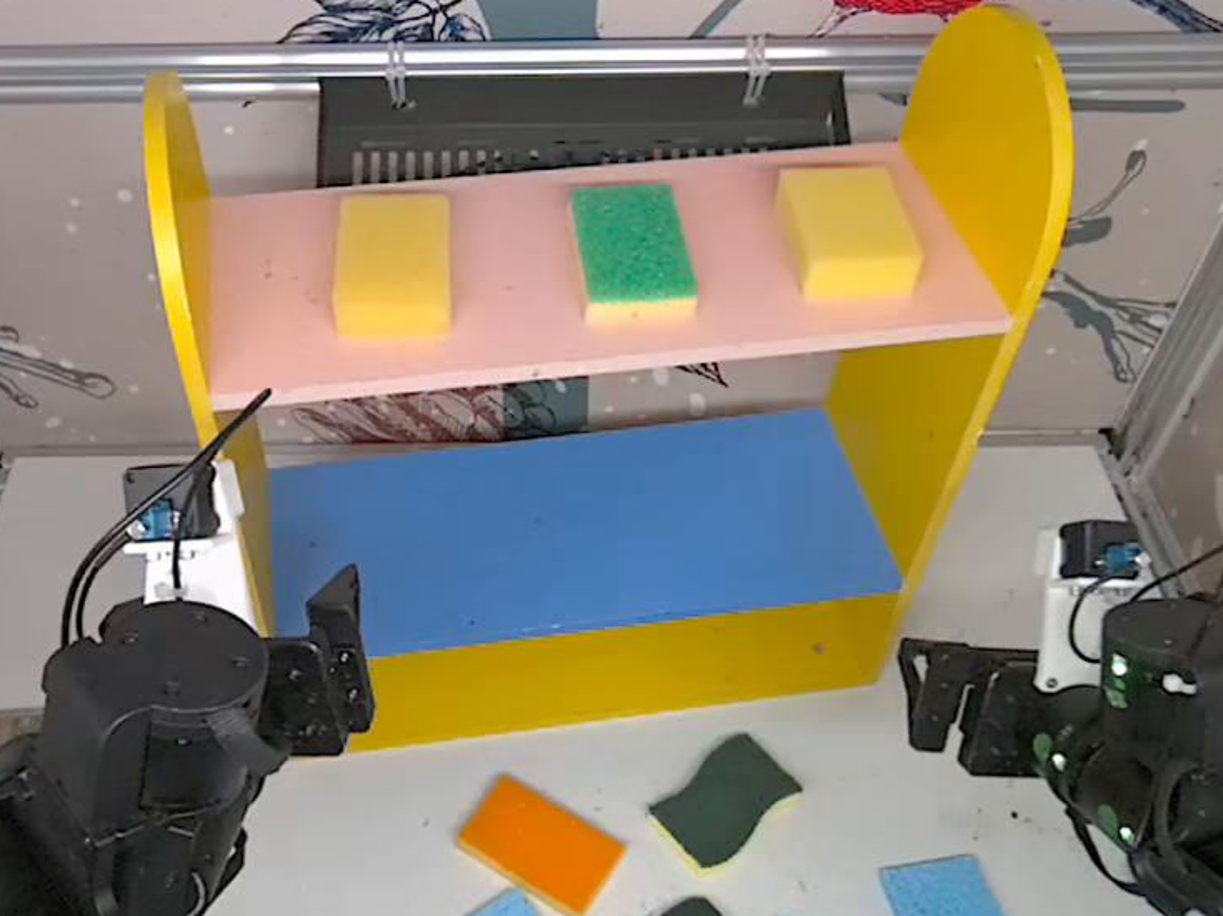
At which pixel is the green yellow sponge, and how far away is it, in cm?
(632, 242), 75.6 cm
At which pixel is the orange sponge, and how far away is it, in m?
(539, 850), 0.948 m
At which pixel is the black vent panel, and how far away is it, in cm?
(365, 129), 94.8 cm
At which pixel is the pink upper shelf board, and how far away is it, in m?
(515, 318), 0.739 m
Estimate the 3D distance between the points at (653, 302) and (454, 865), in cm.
47.5
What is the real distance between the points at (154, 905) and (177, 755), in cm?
8.0
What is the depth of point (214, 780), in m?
0.424
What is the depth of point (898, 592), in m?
0.958
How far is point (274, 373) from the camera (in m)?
0.707
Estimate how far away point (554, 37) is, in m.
0.960
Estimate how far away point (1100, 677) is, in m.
0.564
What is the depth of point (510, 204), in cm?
79.2
